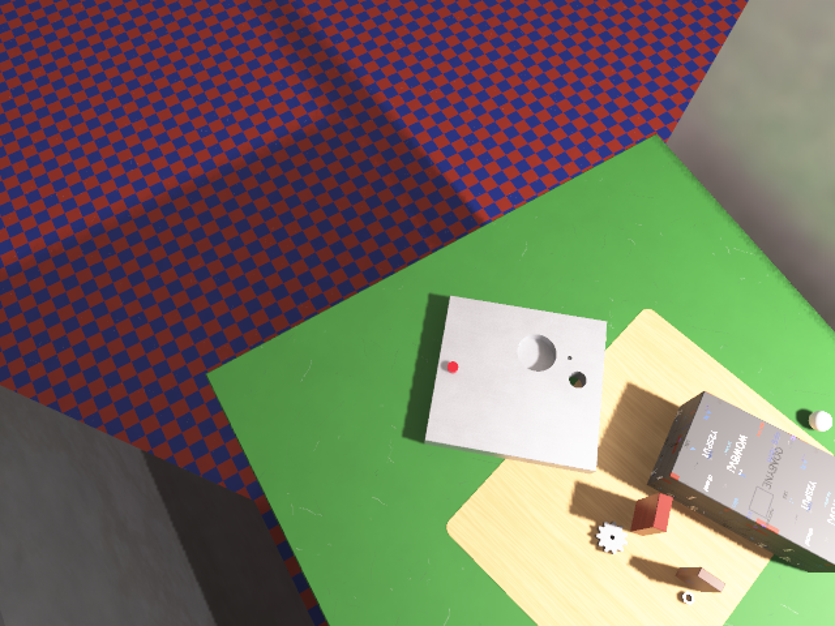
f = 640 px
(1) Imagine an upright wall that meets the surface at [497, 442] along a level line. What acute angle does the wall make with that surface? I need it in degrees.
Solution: 90
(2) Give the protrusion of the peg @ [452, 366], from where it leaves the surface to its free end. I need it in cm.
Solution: 0.8
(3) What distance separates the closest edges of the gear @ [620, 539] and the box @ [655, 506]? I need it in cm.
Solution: 0.7
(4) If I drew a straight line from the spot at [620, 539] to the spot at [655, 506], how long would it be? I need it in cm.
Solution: 8.0
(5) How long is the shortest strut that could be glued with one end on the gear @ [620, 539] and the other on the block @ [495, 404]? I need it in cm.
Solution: 6.0
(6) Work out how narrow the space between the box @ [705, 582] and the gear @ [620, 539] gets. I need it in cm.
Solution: 6.7
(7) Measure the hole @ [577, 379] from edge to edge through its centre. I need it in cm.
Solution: 2.3
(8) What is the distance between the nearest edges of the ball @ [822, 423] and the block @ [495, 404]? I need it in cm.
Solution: 27.7
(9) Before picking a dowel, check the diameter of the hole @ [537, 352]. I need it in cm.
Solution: 5.3
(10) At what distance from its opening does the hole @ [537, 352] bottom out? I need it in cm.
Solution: 2.1
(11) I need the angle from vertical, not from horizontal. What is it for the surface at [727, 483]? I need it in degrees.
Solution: 90
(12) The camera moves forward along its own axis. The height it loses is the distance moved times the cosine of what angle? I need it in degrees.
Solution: 22
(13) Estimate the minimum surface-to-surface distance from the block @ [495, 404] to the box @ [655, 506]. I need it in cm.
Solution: 6.4
